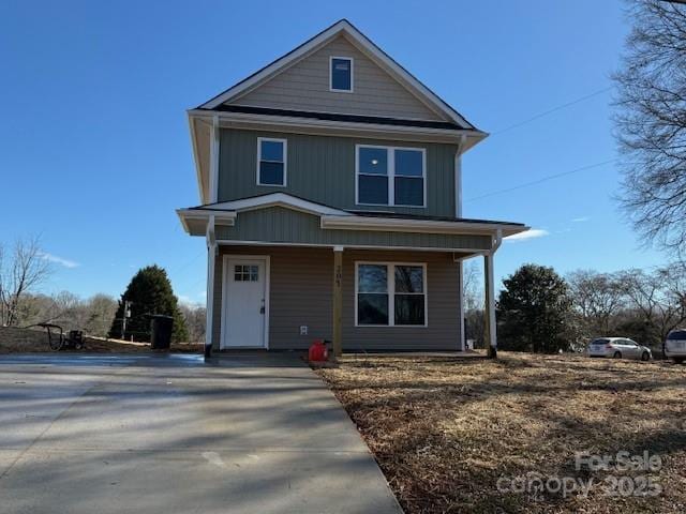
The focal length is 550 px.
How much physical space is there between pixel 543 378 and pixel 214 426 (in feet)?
19.0

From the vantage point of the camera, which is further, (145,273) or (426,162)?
(145,273)

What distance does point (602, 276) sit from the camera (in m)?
55.4

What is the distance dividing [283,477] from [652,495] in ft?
9.16

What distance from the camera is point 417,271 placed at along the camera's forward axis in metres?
14.3

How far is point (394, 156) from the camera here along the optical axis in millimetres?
14070

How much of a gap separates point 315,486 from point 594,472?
2275mm

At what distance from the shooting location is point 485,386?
26.4 feet

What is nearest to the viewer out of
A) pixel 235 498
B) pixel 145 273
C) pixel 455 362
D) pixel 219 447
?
pixel 235 498

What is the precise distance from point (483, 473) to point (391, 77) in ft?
39.9

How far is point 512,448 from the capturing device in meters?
4.98

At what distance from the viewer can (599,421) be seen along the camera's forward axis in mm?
6027

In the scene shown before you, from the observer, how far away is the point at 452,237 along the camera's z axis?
12.3 meters

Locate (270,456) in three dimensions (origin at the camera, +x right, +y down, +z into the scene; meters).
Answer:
(-0.62, 1.71, 4.76)

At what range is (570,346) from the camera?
32.5 meters

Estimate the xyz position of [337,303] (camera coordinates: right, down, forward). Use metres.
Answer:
(-0.12, 0.96, 11.37)

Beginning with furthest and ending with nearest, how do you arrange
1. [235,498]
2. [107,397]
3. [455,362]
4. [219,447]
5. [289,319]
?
[289,319]
[455,362]
[107,397]
[219,447]
[235,498]

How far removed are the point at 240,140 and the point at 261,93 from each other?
4.92 ft

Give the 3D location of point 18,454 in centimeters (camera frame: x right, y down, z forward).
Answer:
(-266, 162, 455)

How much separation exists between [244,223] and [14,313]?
99.5ft

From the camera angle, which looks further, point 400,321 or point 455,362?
point 400,321

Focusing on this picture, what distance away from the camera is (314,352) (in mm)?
10383

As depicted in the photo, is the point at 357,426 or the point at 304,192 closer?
the point at 357,426
